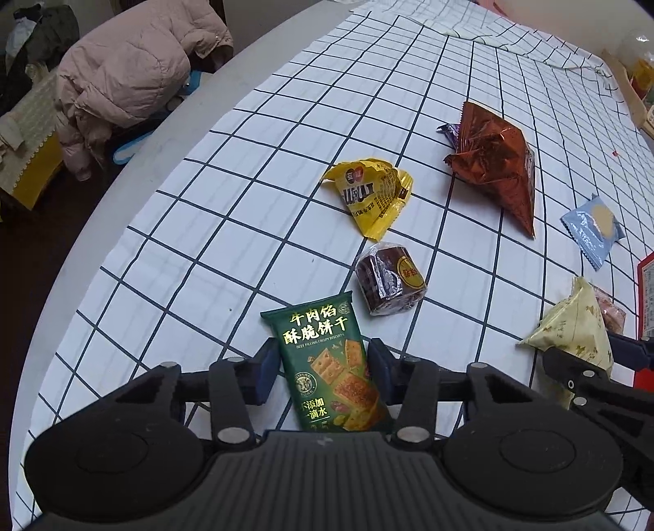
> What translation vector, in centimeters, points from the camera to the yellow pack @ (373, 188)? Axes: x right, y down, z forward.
(3.1, -5.2, 18.6)
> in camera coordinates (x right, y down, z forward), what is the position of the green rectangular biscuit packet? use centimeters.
(0.5, 5.9, 14.1)
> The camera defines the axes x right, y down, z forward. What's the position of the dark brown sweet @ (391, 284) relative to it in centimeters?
(3.7, 0.7, 16.3)
